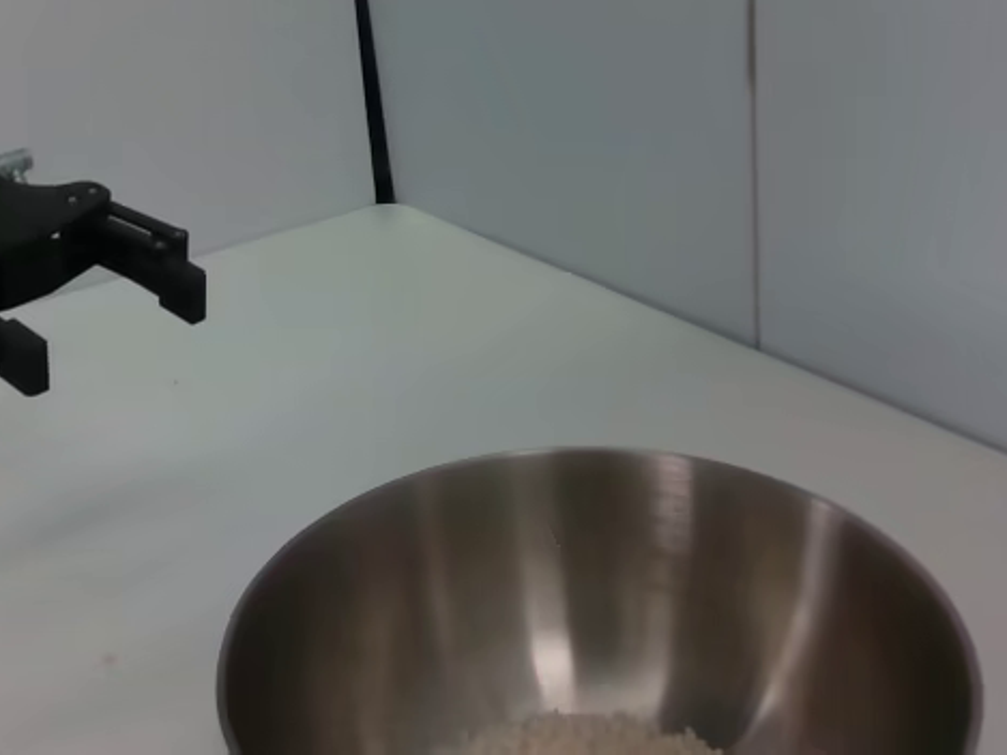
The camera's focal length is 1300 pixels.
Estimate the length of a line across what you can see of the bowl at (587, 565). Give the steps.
True size ≈ 21.6 cm
Edges: (239, 601), (950, 601)
Apparent size = 950 - 239 = 711 px
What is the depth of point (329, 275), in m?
0.940
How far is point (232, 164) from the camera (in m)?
1.005
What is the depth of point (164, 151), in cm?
97.4
